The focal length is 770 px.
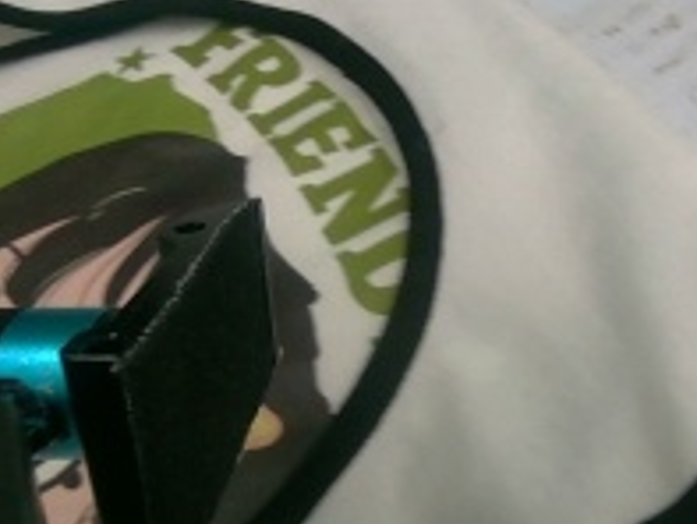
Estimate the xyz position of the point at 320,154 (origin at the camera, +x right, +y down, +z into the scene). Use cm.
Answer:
(-0.7, -2.8, 20.3)

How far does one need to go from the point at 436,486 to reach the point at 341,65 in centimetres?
12.8

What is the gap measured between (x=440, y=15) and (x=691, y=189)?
0.326ft

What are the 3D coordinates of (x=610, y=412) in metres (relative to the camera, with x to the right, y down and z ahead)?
(0.050, 0.029, 0.141)

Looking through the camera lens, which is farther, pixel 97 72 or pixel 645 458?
pixel 97 72

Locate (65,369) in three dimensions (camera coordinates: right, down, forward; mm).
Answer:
(-27, 10, 79)

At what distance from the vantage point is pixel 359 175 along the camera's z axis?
7.68 inches

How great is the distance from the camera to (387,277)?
0.567ft

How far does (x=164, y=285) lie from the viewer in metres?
0.089

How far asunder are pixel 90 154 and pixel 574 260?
0.446ft

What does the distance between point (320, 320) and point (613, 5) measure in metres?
0.133

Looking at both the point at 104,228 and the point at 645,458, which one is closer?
the point at 645,458

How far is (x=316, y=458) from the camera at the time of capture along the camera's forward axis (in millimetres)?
150

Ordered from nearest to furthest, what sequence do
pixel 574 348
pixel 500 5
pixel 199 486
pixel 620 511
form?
pixel 199 486
pixel 620 511
pixel 574 348
pixel 500 5

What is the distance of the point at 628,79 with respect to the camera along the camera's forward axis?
19.9 centimetres

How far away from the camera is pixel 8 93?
0.249 meters

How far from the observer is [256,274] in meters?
0.112

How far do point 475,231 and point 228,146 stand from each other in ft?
0.247

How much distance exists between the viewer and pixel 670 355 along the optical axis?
14.5 cm

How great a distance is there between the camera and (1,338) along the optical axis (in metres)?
0.086

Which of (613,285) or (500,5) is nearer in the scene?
(613,285)

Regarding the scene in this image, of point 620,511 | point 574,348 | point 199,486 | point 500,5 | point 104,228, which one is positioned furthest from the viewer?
point 500,5
